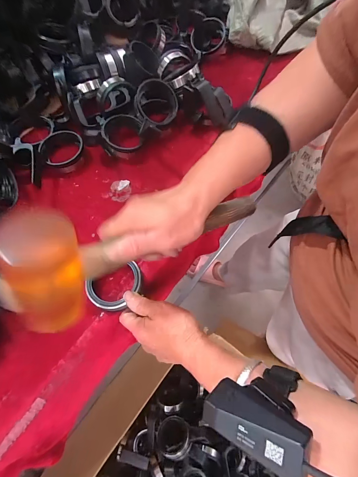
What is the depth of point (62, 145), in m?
0.397
